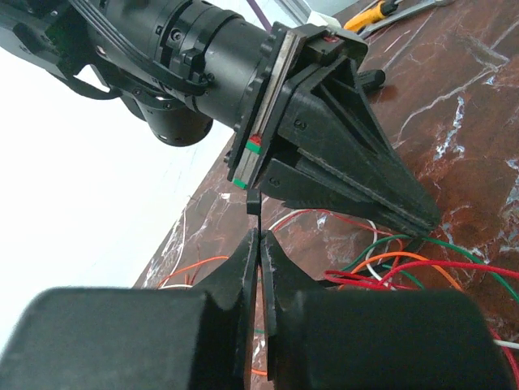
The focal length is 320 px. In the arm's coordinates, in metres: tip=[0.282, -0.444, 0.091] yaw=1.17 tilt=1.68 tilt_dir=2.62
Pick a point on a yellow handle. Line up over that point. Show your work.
Yellow handle: pixel (374, 15)
Where the gripper would land: (366, 305)
Gap right in the picture ≈ 0.118 m
Gap up in the picture ≈ 0.332 m
Picture right, in the arm's axes = (cos(yaw), sin(yaw)) = (cos(1.17), sin(1.17)) = (0.390, 0.921)
Picture up, in the arm's axes = (-sin(yaw), cos(yaw)) = (-0.921, 0.390)
Move = gap right × picture right + gap up × picture up = 0.118 × (0.390, 0.921) + 0.332 × (-0.921, 0.390) = (-0.260, 0.238) m
New position = tip + move = (0.282, -0.444) + (-0.260, 0.238) = (0.022, -0.206) m
Length of the move = √((-0.260)² + 0.238²) = 0.352 m
Lined up before the move (within 0.02 m)? 0.352 ≥ 0.02, so no
